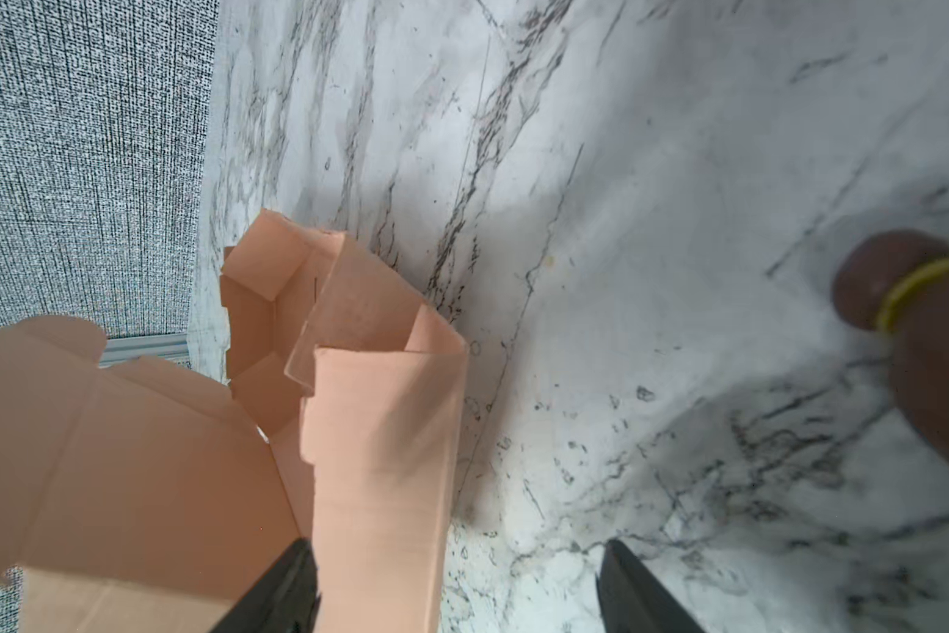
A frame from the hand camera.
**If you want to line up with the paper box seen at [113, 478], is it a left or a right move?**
Left.

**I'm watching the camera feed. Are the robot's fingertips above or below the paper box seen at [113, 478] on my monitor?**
Below.

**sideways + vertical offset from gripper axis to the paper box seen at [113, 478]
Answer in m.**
0.131 m to the left, 0.026 m down.

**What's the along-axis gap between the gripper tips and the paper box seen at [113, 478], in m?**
Roughly 0.051 m.

